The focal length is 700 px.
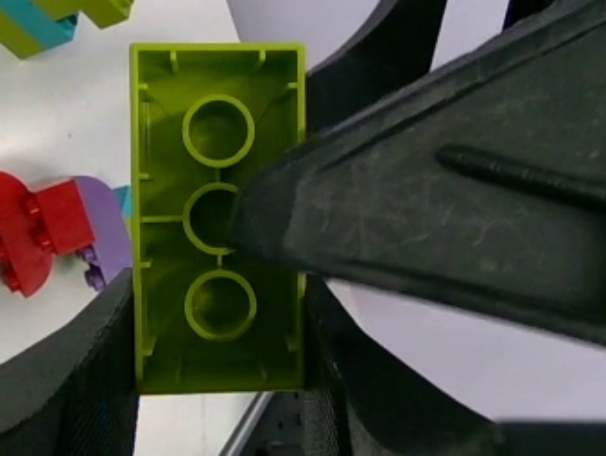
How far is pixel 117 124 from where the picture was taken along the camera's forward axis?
0.455 meters

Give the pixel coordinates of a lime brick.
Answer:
(216, 243)

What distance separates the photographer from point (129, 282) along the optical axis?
135 mm

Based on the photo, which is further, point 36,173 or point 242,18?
point 242,18

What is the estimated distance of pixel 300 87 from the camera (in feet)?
0.415

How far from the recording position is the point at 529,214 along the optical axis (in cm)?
11.6

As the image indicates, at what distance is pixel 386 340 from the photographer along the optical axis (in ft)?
2.617

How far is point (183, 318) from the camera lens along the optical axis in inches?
5.10

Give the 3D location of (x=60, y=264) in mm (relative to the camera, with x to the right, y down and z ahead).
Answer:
(-136, 20, 383)

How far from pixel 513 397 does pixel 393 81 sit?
2.129ft

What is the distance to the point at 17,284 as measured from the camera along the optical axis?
32.9cm

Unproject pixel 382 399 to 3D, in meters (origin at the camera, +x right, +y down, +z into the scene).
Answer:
(0.009, 0.020, 0.085)

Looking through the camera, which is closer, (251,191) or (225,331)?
(251,191)

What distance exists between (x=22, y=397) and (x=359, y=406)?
0.039 metres

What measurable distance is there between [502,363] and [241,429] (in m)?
0.353

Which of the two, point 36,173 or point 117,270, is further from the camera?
point 36,173

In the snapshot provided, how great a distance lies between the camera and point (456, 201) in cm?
11.2

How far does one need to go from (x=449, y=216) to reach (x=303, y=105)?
0.034 m
